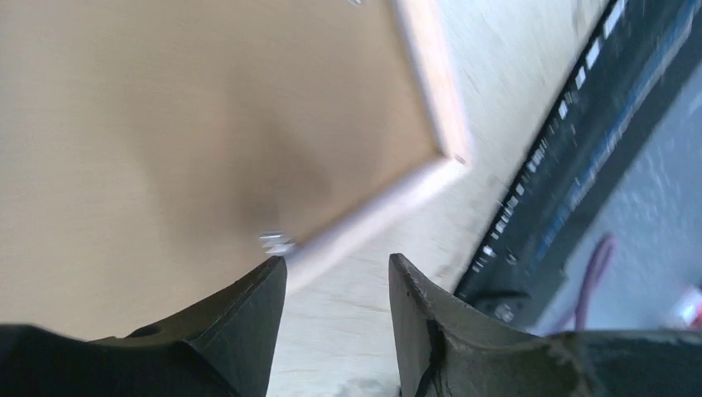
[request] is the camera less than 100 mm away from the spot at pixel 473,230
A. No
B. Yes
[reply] A
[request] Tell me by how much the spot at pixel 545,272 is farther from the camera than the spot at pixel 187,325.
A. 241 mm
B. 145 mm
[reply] A
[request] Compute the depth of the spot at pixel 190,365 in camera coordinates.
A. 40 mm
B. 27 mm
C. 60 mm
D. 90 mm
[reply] C
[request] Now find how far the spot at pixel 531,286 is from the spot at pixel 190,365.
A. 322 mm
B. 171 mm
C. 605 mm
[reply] A
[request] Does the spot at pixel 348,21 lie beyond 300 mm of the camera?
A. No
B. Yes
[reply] A
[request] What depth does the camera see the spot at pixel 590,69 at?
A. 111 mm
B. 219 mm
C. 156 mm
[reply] B
